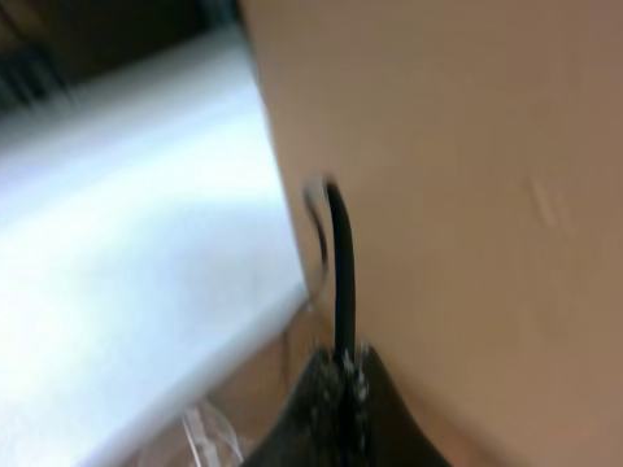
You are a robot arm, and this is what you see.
### Which is more close to camera, the surface at <39, 46> or the surface at <120, 131>?
surface at <39, 46>

### What's the distance to the surface at <386, 305> from the camera position (centimetres)? Number only.
49.3

### How much farther away does the surface at <108, 352> sit than the surface at <380, 402> (centimetres)? Number only.
38.1

### Which object lies further away from the lens, the surface at <175, 249> or the surface at <323, 69>?
surface at <175, 249>

### In the actual world, the surface at <120, 131> is how far from the surface at <175, 249> (centimetres)? Number only.
13.7

### What's the 3D distance the surface at <380, 402> to the surface at <323, 69> (centimetres)? Number only.
33.9

### Between the surface at <108, 352> and the surface at <386, 305>, how far is it (centimetres)? Number only.
30.5

